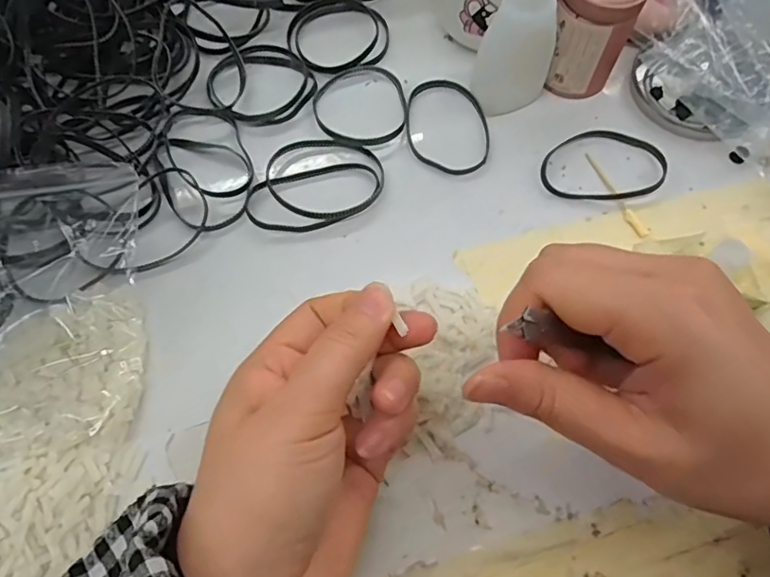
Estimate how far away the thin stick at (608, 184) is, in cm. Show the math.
Endpoints: (584, 154), (648, 237)
Actual span ≈ 5.8 cm
Span in pixels = √((648 − 584)² + (237 − 154)²) = 105 px
Focal length ≈ 530 px
Depth = focal length × actual span / span in pixels = 530 × 5.8 / 105 = 29.3 cm
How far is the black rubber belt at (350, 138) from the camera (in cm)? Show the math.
Endpoints: (311, 105), (406, 105)
Actual span ≈ 5.6 cm
Span in pixels = 406 − 311 = 95 px
Depth = focal length × actual span / span in pixels = 530 × 5.6 / 95 = 31.2 cm
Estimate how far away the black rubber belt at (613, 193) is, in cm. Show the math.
Endpoints: (540, 166), (668, 166)
Actual span ≈ 7.2 cm
Span in pixels = 668 − 540 = 128 px
Depth = focal length × actual span / span in pixels = 530 × 7.2 / 128 = 29.8 cm
